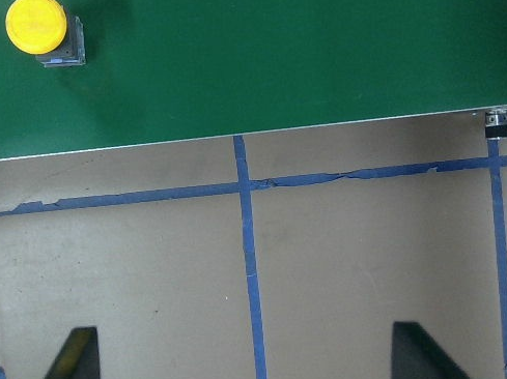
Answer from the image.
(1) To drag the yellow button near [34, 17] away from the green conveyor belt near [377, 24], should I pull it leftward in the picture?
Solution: yes
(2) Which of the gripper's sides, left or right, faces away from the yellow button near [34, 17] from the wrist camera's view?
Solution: right
